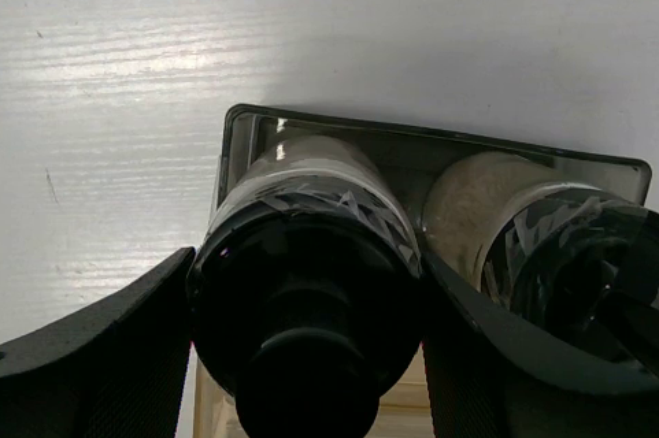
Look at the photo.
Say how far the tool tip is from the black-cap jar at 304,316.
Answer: about 0.046 m
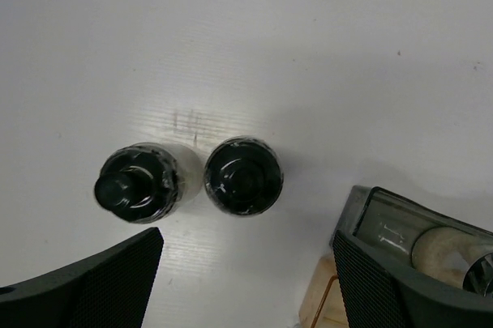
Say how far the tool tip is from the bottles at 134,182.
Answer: about 0.093 m
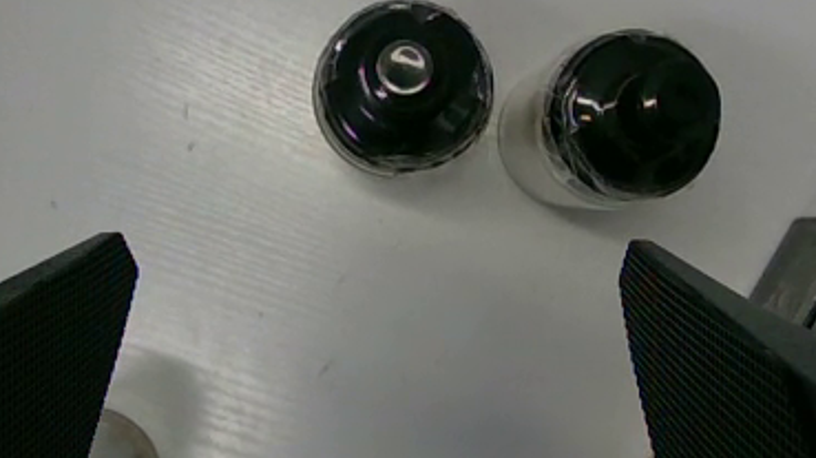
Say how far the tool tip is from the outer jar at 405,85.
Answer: about 0.118 m
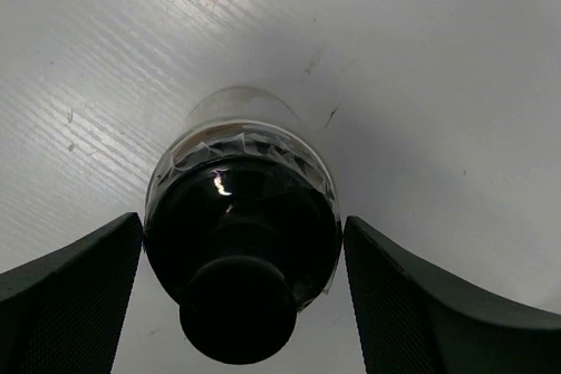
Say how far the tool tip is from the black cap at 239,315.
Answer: about 0.056 m
